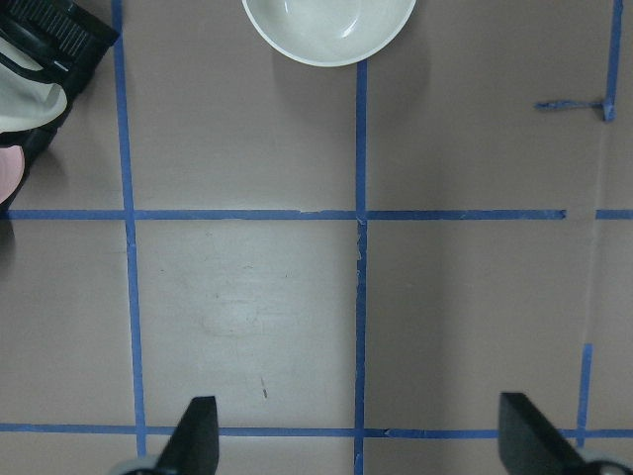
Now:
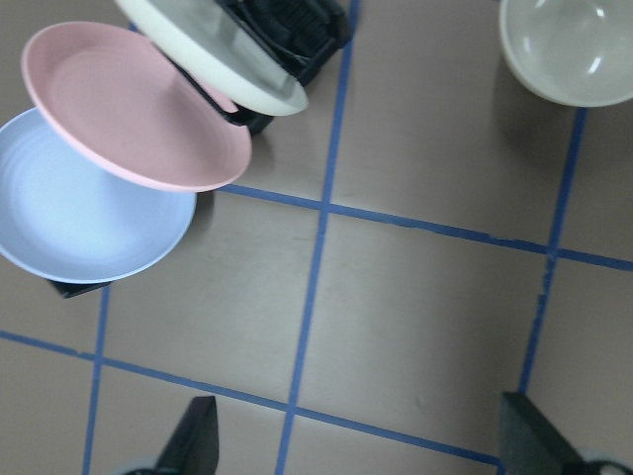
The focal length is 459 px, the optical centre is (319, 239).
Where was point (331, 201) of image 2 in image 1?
[135, 207]
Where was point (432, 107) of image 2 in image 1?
[214, 92]
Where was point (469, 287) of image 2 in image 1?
[291, 268]
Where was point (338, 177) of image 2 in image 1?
[136, 181]
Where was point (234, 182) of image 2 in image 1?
[29, 206]
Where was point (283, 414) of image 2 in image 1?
[133, 437]
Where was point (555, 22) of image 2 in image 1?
out of view
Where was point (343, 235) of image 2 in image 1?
[154, 240]
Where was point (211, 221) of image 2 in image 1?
[13, 252]
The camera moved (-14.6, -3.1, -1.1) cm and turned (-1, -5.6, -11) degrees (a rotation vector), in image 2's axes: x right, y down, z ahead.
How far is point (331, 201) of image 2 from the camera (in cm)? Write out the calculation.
Match in image 1: (135, 207)
Lens distortion: small
Corrected for the turn = (135, 207) rotated by (1, 5.6, 11) degrees = (195, 171)
Disparity in x = 195 - 331 = -136 px
Pixels from centre = 195 - 319 = -124 px
Depth = (focal length · move right - pixels from centre · move ahead) / disparity = (459 · (-14.6) - (-124) · (-1.1)) / (-136) = (-6701.4 - 136.4) / (-136) = -6837.8 / (-136) = 50.3 cm
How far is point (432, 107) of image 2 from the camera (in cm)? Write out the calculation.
Match in image 1: (214, 92)
Lens distortion: small
Corrected for the turn = (214, 92) rotated by (1, 5.6, 11) degrees = (290, 72)
Disparity in x = 290 - 432 = -142 px
Pixels from centre = 290 - 319 = -29 px
Depth = (focal length · move right - pixels from centre · move ahead) / disparity = (459 · (-14.6) - (-29) · (-1.1)) / (-142) = (-6701.4 - 31.9) / (-142) = -6733.3 / (-142) = 47.4 cm
